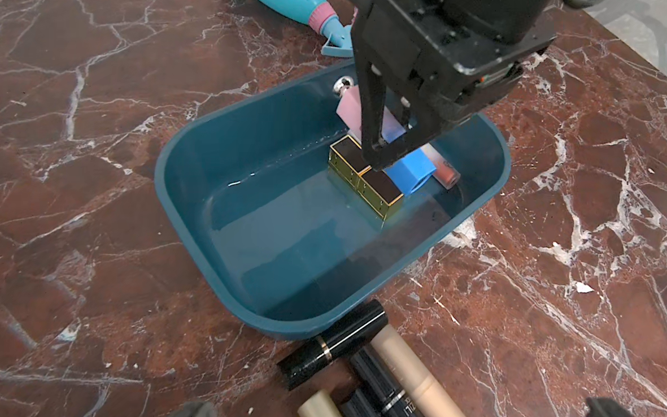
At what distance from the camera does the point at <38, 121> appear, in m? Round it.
About 0.36 m
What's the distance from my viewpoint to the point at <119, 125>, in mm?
About 363 mm
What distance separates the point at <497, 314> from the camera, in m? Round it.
About 0.29 m
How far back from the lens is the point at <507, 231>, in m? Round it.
About 0.34 m
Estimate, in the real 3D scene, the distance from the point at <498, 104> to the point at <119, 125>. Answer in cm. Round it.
About 38 cm
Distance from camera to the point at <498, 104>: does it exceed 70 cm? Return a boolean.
False
